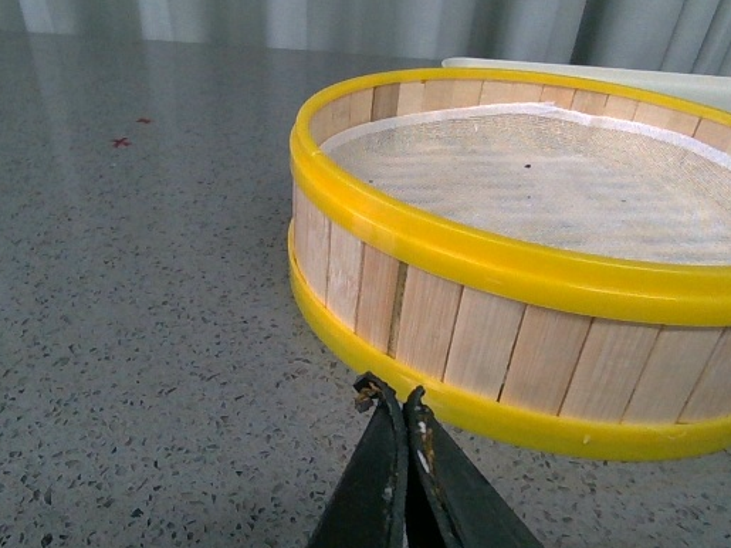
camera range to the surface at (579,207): 26.4 cm
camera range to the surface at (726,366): 16.0 cm
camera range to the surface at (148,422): 17.0 cm
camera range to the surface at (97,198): 30.2 cm
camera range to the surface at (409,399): 9.6 cm
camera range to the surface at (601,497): 16.2 cm
